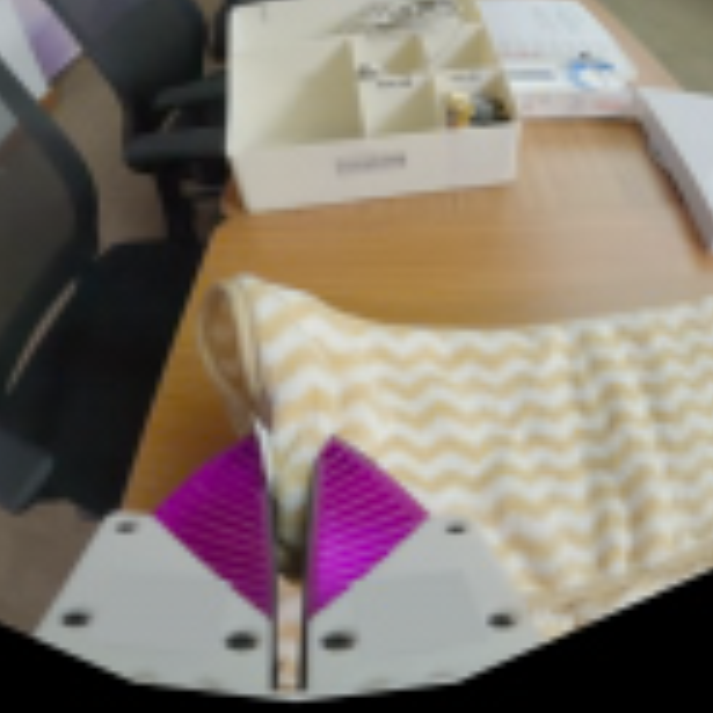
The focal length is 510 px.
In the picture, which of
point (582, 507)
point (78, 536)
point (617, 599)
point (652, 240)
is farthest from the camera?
point (78, 536)

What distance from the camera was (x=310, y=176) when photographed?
1.151 feet

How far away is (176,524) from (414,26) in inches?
15.69

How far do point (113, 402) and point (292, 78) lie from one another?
20.26 inches

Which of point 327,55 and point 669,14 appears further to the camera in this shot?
point 669,14

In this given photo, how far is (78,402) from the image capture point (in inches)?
26.38

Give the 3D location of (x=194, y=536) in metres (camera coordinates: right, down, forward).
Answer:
(-0.033, 0.040, 0.101)

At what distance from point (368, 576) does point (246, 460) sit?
0.179 feet

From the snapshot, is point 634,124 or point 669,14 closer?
point 634,124

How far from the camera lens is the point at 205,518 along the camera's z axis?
0.108 m

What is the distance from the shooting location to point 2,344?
2.134 ft

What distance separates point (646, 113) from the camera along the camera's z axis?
378 mm

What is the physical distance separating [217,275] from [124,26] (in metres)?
0.928

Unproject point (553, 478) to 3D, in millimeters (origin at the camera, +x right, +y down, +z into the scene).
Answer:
(90, 60, 217)

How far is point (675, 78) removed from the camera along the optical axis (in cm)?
182.7

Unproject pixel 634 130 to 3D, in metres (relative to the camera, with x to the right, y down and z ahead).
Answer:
(0.272, -0.193, 0.393)

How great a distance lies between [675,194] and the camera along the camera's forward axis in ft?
1.121

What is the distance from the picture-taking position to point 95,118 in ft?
7.009

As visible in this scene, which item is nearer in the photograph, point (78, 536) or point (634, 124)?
point (634, 124)

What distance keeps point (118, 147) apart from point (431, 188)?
2.052 metres

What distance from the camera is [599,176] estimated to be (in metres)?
0.362

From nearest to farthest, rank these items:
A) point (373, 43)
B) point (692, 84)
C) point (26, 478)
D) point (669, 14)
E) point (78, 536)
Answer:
point (373, 43), point (26, 478), point (78, 536), point (692, 84), point (669, 14)

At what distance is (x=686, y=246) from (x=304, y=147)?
0.295 metres
